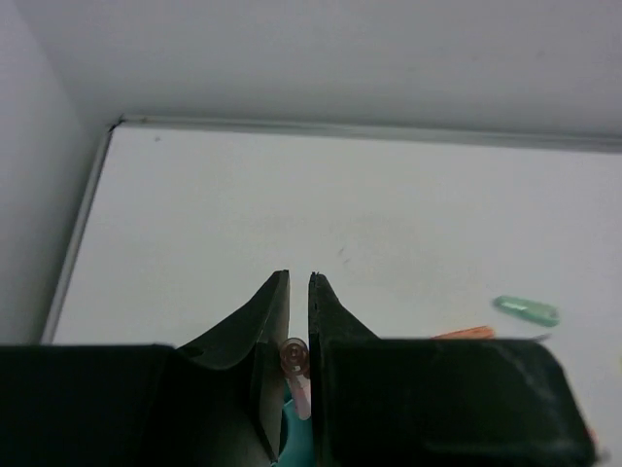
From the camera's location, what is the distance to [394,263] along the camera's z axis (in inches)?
21.18

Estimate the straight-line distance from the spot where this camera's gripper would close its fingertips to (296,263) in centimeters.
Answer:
37.2

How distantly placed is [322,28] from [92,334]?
1.666 ft

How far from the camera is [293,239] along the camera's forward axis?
0.54 m

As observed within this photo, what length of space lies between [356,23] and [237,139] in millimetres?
249

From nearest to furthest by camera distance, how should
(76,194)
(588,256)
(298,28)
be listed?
1. (298,28)
2. (588,256)
3. (76,194)

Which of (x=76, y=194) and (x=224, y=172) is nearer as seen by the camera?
(x=224, y=172)

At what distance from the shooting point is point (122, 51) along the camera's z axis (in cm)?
56.2

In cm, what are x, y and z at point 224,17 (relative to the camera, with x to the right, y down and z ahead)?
(-12.7, -30.2, 53.0)

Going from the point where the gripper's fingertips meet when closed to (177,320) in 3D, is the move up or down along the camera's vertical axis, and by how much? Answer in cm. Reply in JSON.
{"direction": "down", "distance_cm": 8.7}

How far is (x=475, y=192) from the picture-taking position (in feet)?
2.04

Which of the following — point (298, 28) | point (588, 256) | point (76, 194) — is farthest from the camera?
point (76, 194)

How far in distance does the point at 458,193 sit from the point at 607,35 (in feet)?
1.07

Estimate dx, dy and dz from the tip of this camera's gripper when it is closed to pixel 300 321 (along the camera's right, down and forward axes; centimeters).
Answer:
(-1.1, 9.2, 33.0)

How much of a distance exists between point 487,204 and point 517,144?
0.18 metres

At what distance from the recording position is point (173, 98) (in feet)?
2.09

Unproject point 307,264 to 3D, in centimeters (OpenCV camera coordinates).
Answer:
(-1.0, 4.1, 52.1)

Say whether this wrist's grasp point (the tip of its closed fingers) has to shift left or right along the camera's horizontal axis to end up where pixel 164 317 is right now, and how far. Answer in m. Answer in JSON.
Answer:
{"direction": "left", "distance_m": 0.176}

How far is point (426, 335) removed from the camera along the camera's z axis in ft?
1.61

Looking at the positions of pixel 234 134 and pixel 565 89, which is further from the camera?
pixel 565 89

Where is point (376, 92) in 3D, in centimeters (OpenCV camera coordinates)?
(10.6, -24.1, 65.0)

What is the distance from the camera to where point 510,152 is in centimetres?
68.1

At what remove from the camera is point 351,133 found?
0.67 metres

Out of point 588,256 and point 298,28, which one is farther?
point 588,256

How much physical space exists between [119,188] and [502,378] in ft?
1.96

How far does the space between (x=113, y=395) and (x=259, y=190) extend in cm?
55.1

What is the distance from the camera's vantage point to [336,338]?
82 mm
